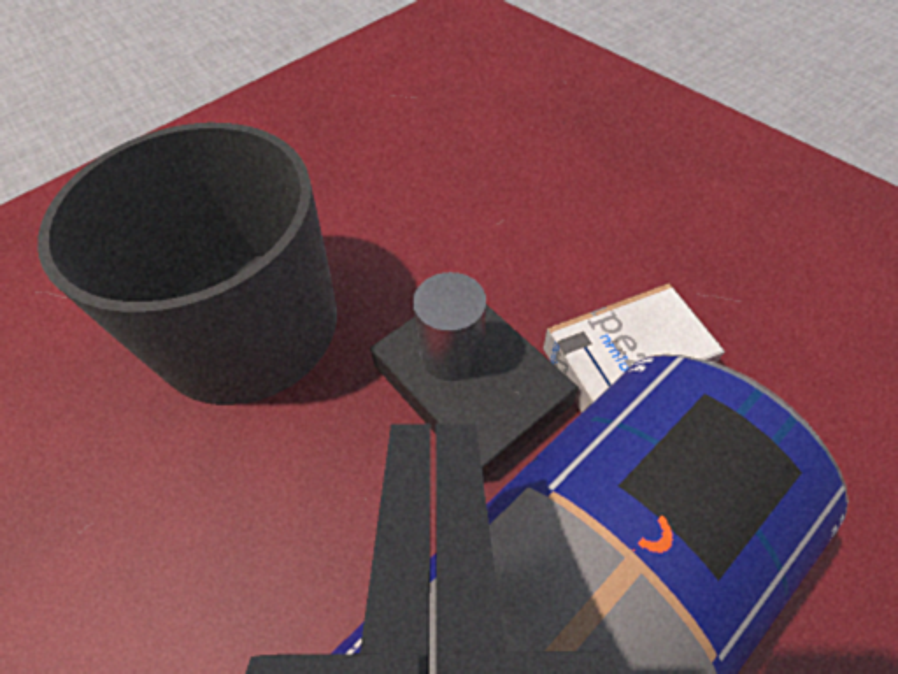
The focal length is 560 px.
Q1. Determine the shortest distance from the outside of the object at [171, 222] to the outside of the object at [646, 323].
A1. 8.2cm

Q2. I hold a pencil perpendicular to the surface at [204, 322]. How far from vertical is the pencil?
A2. 87°

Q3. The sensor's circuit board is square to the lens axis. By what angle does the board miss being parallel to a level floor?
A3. 34°

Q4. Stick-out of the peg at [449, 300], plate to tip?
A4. 3.2cm

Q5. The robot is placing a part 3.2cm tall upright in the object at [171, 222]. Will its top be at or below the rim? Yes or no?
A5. Yes

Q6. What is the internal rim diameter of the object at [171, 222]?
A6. 7.6cm

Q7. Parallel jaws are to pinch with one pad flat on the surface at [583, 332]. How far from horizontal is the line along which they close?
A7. 90°

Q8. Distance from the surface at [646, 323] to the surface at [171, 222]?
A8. 18.6cm

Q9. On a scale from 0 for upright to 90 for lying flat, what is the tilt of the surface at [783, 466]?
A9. 69°

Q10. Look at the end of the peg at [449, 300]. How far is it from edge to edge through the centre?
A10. 2.3cm

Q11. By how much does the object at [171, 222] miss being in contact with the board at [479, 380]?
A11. 2.0cm

